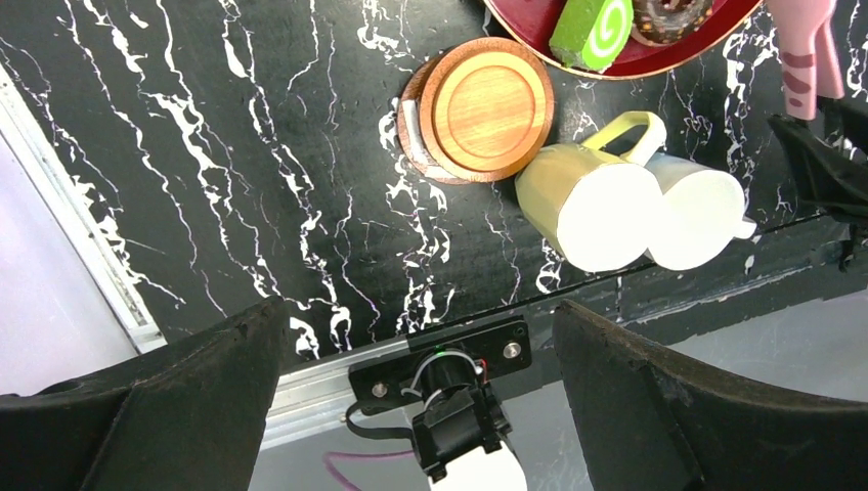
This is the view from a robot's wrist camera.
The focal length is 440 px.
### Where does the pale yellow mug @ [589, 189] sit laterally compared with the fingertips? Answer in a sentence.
That's 11.3 centimetres right.

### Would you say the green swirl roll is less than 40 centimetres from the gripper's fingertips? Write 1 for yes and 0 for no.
1

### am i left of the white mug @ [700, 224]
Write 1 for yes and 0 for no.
1

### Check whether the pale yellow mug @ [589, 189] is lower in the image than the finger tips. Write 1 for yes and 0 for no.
0.

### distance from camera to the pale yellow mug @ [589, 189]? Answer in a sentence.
That's 30.0 centimetres.

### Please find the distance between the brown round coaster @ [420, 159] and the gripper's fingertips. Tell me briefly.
24.0 centimetres, roughly.

